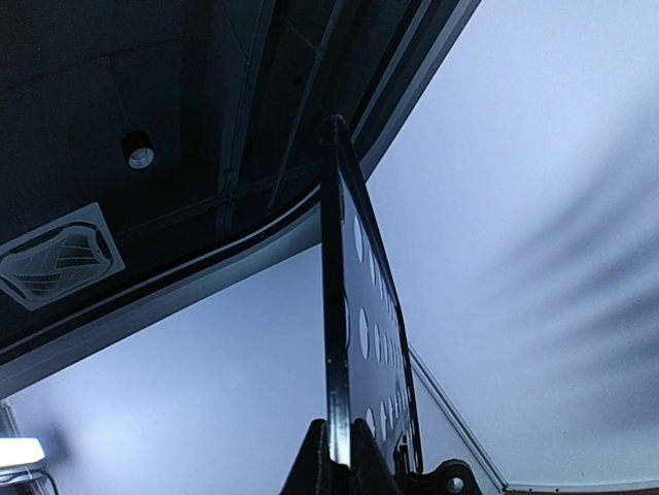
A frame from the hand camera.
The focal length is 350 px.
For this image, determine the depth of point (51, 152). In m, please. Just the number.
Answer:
1.796
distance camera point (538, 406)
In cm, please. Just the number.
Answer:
63.5
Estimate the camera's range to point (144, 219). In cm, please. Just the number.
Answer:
271.4
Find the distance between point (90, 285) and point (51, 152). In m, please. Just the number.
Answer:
1.069
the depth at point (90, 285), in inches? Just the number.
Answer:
89.7
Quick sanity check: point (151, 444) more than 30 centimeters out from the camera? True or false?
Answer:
true
